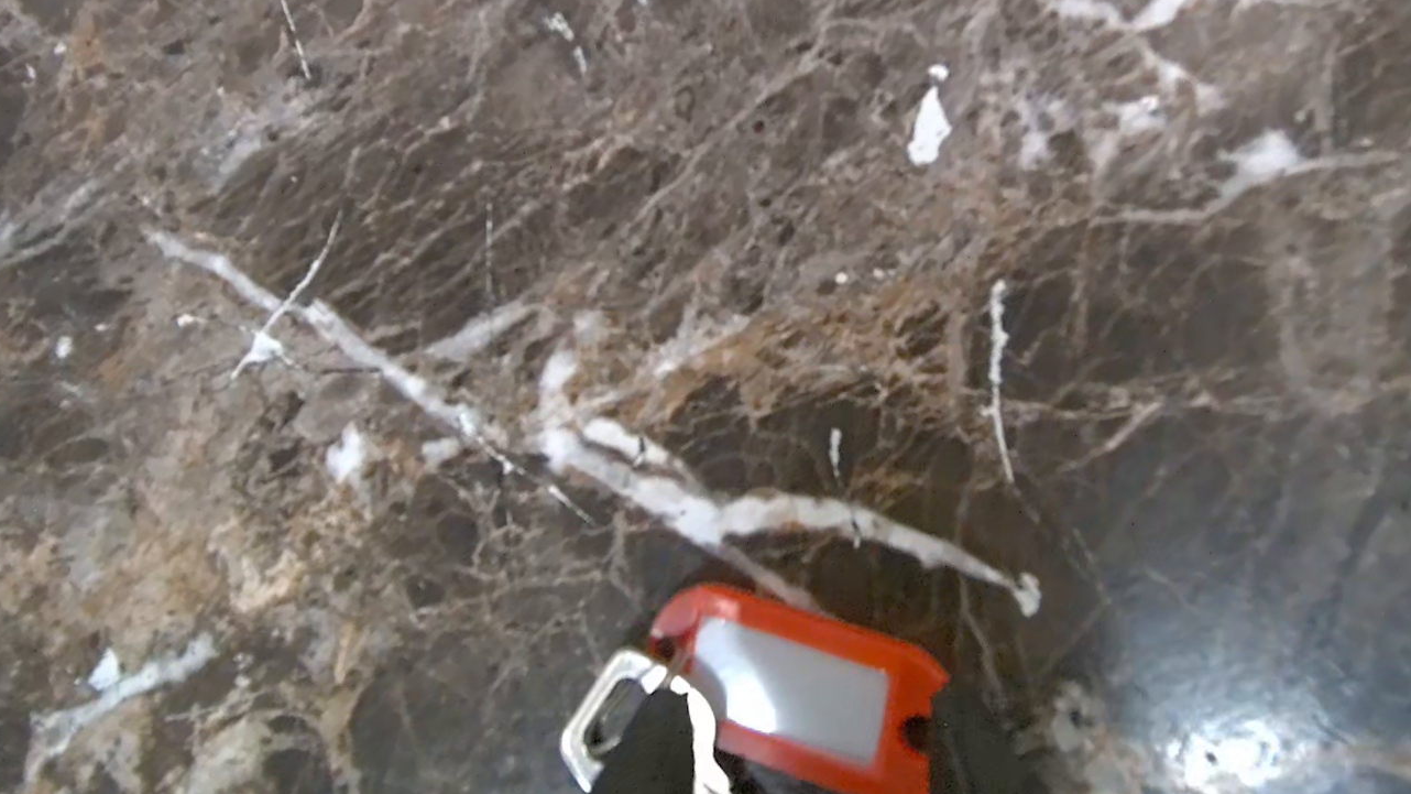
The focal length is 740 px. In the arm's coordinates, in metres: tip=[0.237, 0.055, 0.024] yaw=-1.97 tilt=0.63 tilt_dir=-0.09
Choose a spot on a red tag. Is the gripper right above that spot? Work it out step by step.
Red tag: at (804, 699)
Spot straight below the gripper: (835, 690)
Gap right in the image ≈ -0.005 m
Gap up in the image ≈ -0.001 m
Image right, in the arm's axes = (cos(yaw), sin(yaw)) = (cos(-1.97), sin(-1.97)) = (-0.389, -0.921)
Image up, in the arm's axes = (-sin(yaw), cos(yaw)) = (0.921, -0.389)
Move = gap right × image right + gap up × image up = -0.005 × (-0.389, -0.921) + (-0.001) × (0.921, -0.389) = (0.001, 0.005) m
New position = tip + move = (0.237, 0.055) + (0.001, 0.005) = (0.238, 0.060) m
Length of the move = √(0.001² + 0.005²) = 0.005 m
Lined up (within 0.02 m)? 0.005 < 0.02, so yes
